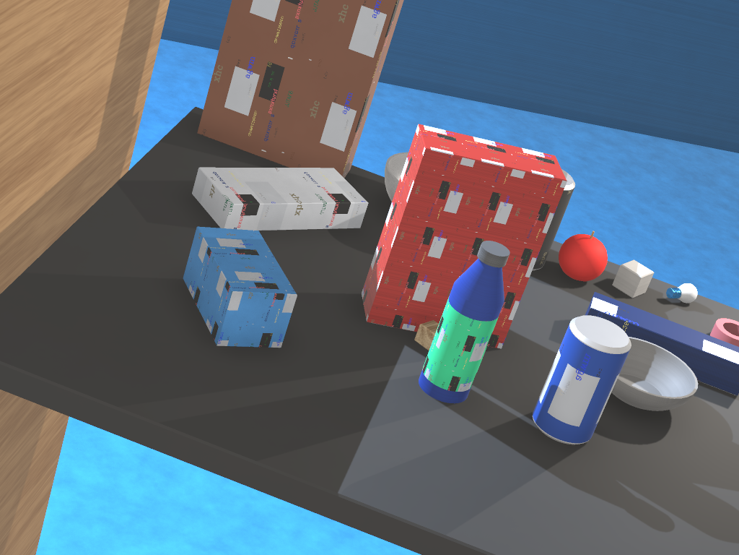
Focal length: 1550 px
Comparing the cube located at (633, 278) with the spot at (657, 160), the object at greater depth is the spot at (657, 160).
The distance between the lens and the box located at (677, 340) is 1.79m.
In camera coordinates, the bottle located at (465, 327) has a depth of 1.55m.
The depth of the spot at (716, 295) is 4.33m.
